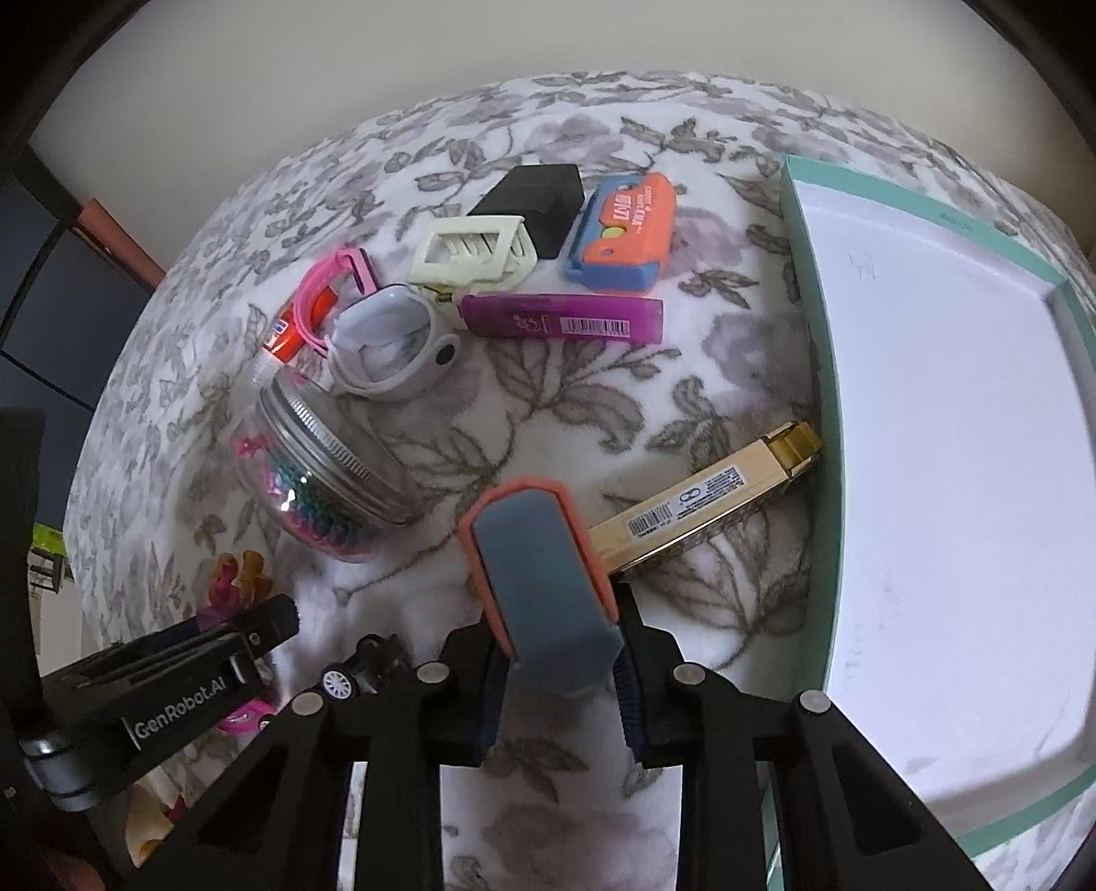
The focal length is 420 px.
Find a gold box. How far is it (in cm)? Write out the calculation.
Position in the image: (706, 508)
Opposite edges: (695, 473), (720, 520)
Size in pixels = sqrt((720 - 695)^2 + (520 - 473)^2) = 53 px
Real size: about 1.5 cm
Distance = focal length * real size / size in pixels = 420 * 1.5 / 53 = 11.9 cm
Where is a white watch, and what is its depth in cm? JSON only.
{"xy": [391, 343], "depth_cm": 18.8}
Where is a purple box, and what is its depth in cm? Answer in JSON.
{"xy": [562, 319], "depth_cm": 15.3}
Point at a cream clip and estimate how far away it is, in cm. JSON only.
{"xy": [473, 254], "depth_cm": 16.8}
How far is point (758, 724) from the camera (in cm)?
6.4
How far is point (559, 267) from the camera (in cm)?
17.9
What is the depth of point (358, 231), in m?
0.238
